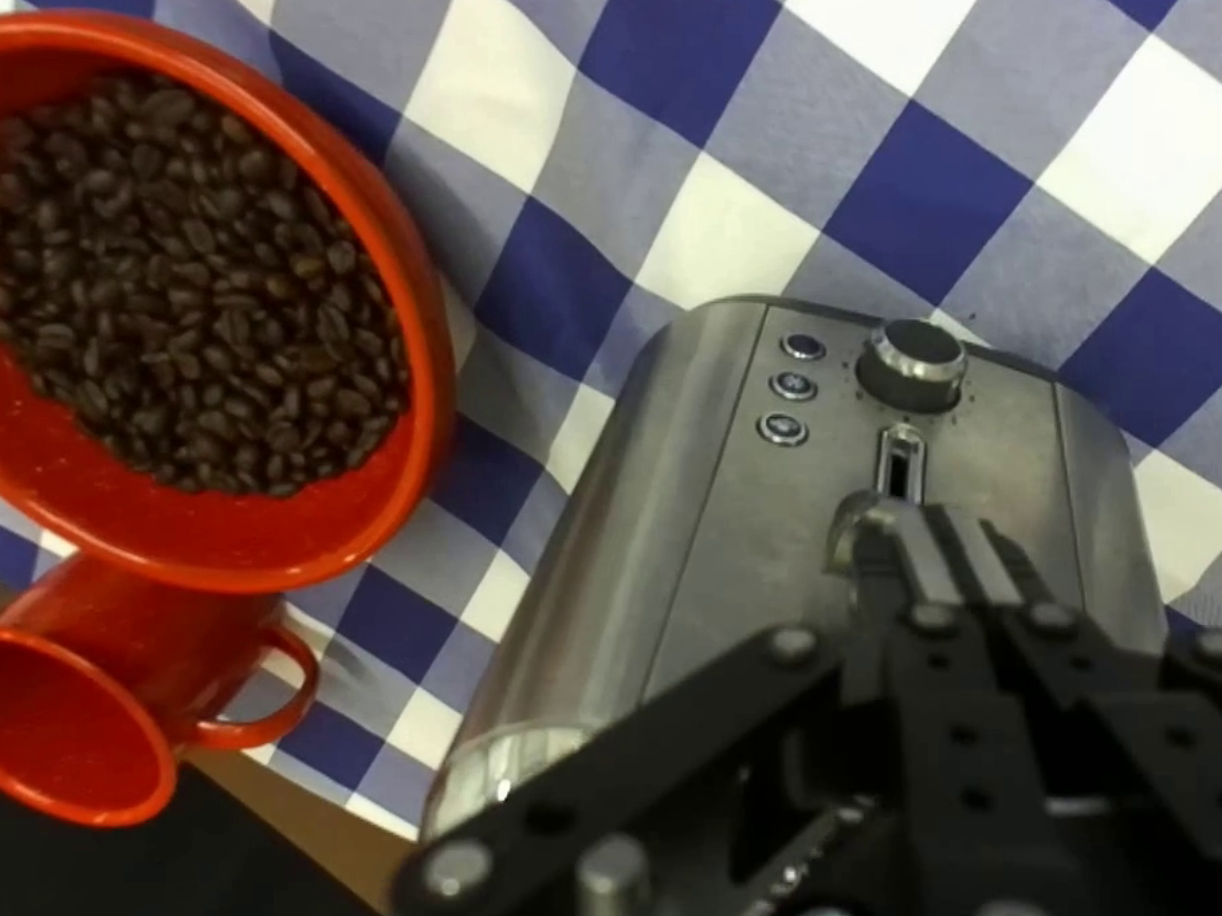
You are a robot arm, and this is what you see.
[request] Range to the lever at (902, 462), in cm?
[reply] 23.0 centimetres
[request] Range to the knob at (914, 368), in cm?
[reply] 24.1 centimetres
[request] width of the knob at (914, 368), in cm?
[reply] 2.5 centimetres
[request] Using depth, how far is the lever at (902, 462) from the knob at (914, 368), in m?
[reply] 0.026 metres
